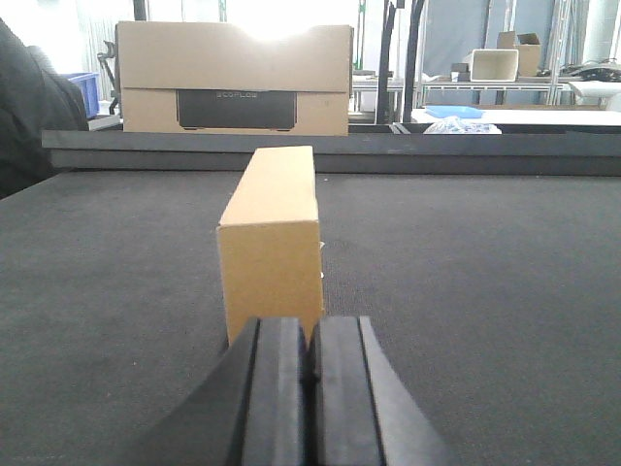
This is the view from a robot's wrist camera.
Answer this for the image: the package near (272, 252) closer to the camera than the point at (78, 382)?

Yes

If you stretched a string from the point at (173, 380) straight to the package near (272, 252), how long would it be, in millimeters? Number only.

136

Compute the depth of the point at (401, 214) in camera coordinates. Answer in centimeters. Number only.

73.9

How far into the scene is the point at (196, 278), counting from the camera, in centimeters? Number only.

52.5

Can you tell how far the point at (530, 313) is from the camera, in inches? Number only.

18.0

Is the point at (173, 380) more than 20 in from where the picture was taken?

No

